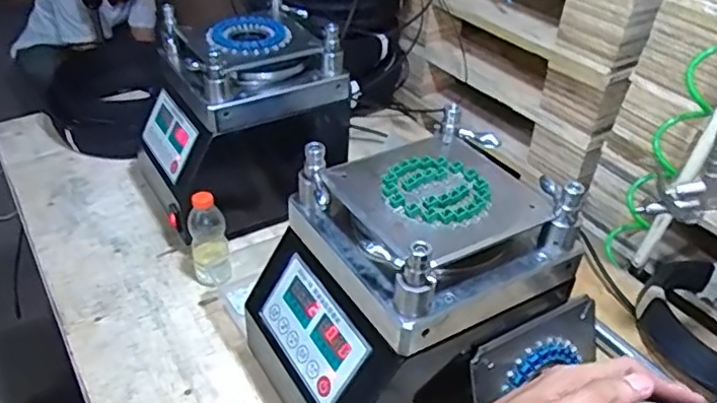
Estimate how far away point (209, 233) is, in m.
0.82
